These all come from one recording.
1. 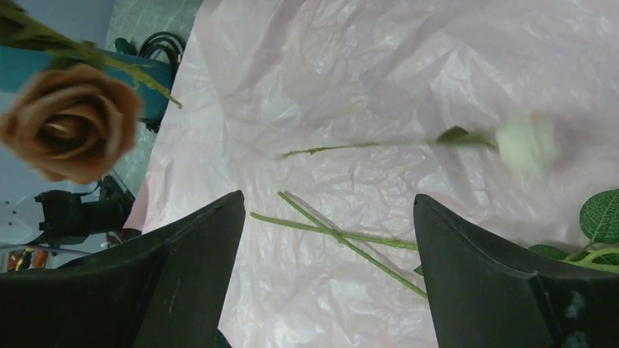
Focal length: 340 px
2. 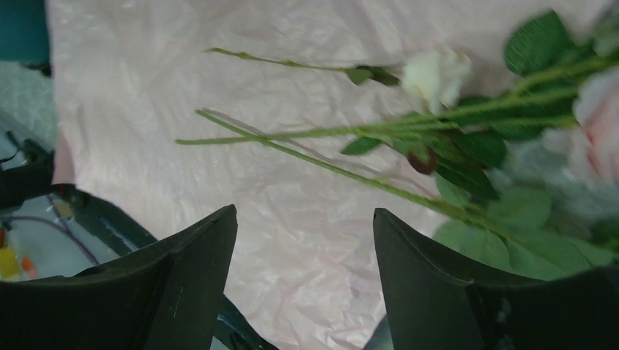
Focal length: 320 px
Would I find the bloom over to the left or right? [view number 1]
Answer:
Left.
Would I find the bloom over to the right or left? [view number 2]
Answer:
Right.
